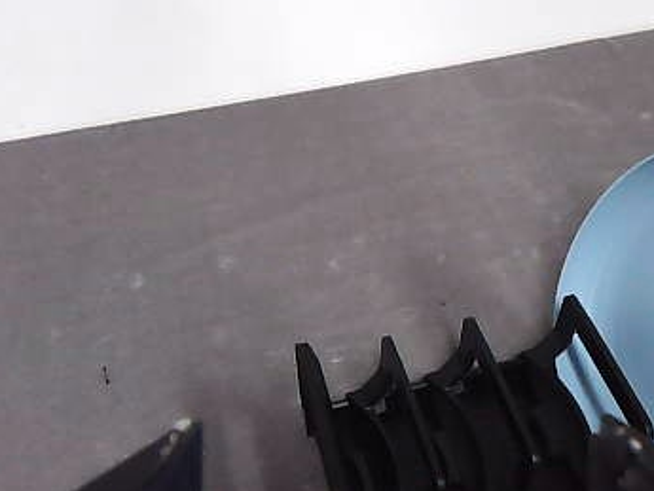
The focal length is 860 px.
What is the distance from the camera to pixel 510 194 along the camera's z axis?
70.6 cm

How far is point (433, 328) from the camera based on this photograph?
0.608m

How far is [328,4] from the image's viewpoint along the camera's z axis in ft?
2.538

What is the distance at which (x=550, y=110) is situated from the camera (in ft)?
2.578

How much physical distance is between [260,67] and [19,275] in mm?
285

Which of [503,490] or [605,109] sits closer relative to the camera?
[503,490]

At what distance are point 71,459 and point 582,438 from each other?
12.43 inches

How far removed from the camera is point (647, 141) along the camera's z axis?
744mm

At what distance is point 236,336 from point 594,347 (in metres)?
0.250

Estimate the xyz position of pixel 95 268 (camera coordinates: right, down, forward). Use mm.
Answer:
(-173, 18, 667)

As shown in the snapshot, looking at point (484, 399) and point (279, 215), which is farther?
point (279, 215)

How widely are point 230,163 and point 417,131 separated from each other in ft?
0.553

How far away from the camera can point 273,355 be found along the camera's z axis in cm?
59.9

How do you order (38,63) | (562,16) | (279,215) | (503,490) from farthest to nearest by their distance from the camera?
(562,16)
(38,63)
(279,215)
(503,490)

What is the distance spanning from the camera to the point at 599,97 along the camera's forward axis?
79.6 centimetres

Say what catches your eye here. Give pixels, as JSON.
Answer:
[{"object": "plate rack", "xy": [423, 472]}]

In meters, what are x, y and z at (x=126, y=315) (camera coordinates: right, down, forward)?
(-0.144, 0.051, 0.632)

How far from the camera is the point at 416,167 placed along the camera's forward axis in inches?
28.98
